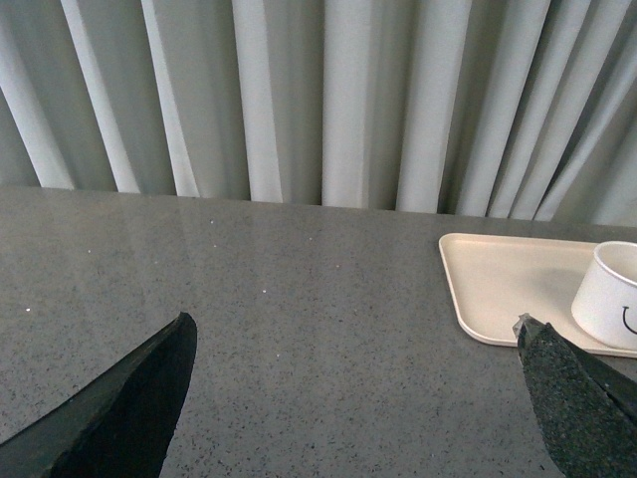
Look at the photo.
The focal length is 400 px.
How far ahead of the fingertips is the mug, measured along the gripper's pointing direction, in centimeters? Answer in JSON. -> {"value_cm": 23.5}
Please say if the mug is on the left or right of the tool. Answer in JSON. -> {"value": "right"}
